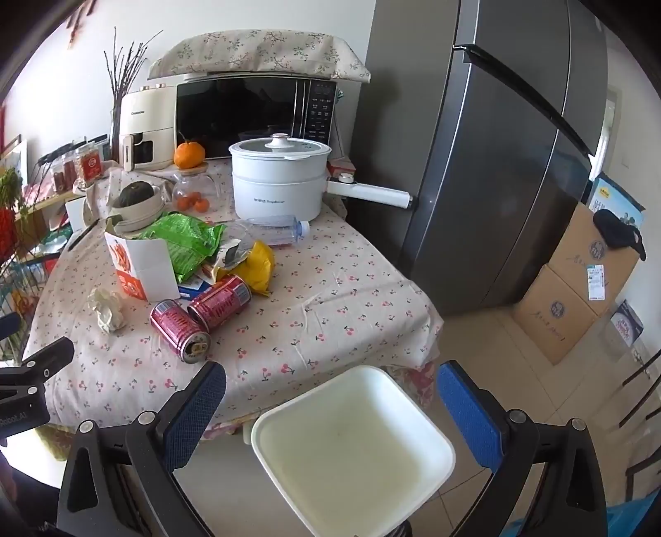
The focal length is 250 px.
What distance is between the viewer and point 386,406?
37.8 cm

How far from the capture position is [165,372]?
0.263m

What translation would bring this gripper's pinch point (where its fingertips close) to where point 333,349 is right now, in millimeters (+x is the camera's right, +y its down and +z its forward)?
(0, 43, 209)

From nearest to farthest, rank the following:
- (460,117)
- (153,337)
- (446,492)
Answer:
1. (153,337)
2. (460,117)
3. (446,492)

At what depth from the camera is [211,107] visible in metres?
0.493

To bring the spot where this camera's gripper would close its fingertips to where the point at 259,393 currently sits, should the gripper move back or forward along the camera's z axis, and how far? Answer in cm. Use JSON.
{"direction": "forward", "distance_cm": 17.0}

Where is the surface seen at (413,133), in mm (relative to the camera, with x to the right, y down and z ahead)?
(207, -399, 534)

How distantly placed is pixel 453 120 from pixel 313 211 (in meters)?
0.383

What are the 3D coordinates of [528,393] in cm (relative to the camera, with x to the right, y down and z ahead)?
(68.5, 36.1, 64.0)

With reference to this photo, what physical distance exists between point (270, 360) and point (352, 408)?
187mm

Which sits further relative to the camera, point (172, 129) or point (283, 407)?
point (172, 129)

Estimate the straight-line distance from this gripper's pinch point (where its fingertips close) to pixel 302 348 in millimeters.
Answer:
210

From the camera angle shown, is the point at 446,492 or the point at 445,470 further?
the point at 446,492

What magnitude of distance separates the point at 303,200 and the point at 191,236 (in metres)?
0.254

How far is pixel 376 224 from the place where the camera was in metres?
0.794

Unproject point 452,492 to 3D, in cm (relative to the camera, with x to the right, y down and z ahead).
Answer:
(29.2, 49.0, 42.1)

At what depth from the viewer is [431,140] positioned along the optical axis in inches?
18.90

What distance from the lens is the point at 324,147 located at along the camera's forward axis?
0.531 m

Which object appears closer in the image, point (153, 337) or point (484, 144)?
point (153, 337)

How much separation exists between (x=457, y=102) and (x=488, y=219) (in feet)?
1.099

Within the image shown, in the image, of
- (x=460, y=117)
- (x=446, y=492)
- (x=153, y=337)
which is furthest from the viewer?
(x=446, y=492)

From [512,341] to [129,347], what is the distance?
1.162m

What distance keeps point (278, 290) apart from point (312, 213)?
245 millimetres

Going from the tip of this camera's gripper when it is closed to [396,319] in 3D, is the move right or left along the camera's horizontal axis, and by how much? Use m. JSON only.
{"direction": "right", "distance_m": 0.099}

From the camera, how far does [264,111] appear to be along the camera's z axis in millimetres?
550

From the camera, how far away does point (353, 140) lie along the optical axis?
894 millimetres

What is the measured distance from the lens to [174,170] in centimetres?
60.8
